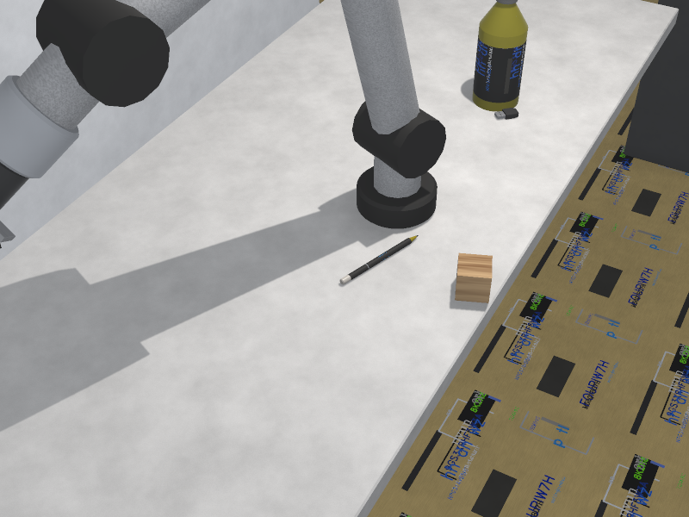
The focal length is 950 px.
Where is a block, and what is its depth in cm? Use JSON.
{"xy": [474, 277], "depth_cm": 105.7}
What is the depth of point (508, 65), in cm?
132.7
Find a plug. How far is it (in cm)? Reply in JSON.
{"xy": [506, 114], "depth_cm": 135.5}
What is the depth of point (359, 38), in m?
1.003
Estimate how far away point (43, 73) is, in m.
0.758
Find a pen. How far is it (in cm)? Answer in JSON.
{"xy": [377, 260], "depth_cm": 112.5}
